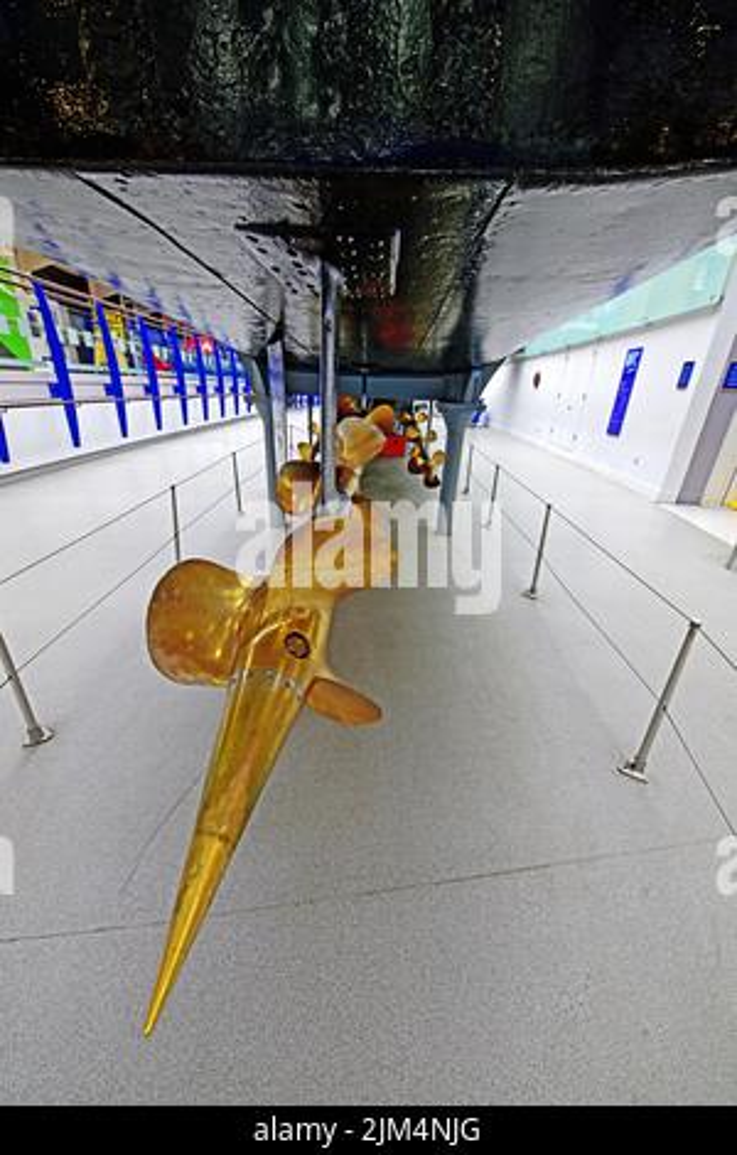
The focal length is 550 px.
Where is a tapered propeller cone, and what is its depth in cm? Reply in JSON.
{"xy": [224, 812], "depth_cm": 80.9}
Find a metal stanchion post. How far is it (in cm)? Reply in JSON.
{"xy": [662, 708], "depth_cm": 144.1}
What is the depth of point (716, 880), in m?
1.212
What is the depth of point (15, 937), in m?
1.050
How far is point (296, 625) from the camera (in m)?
0.972
